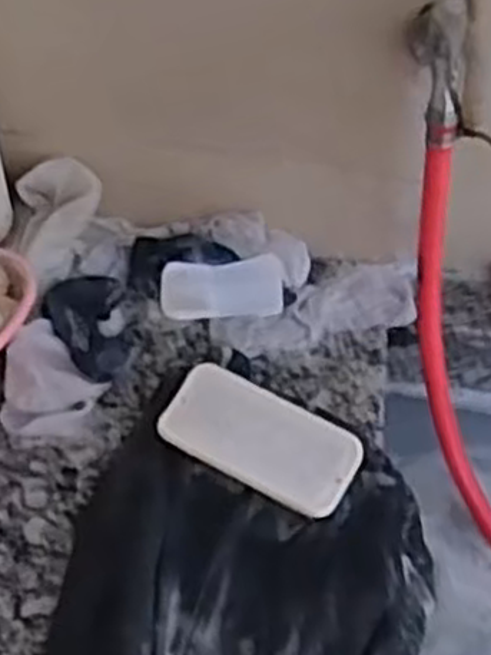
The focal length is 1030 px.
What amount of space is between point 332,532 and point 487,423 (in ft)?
1.041

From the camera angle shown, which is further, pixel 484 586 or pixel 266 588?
pixel 484 586

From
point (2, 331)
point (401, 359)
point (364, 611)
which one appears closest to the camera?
point (364, 611)

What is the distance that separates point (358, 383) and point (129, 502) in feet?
0.714

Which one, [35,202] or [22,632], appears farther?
[35,202]

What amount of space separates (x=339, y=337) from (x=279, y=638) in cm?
27.6

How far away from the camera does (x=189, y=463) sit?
744mm

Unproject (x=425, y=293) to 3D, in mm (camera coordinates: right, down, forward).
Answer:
(137, -25, 788)

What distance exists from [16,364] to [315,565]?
0.272 metres

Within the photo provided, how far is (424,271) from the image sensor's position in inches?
30.57

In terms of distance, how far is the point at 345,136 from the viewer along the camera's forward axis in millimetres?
863

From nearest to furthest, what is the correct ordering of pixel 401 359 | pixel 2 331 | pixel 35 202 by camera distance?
pixel 2 331, pixel 35 202, pixel 401 359

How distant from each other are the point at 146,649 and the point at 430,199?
36.6 cm

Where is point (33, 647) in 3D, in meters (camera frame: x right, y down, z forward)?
(-0.143, 0.215, 0.678)

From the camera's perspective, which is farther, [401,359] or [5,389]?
[401,359]

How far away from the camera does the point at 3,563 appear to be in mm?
718

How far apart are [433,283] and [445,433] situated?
14.3cm

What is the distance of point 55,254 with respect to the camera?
2.812 feet

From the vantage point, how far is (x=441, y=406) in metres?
0.848

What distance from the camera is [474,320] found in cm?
88.0

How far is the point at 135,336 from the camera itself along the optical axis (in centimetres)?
85.4

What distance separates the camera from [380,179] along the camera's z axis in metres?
0.872

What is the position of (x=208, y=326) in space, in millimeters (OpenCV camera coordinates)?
(-31, 0, 855)
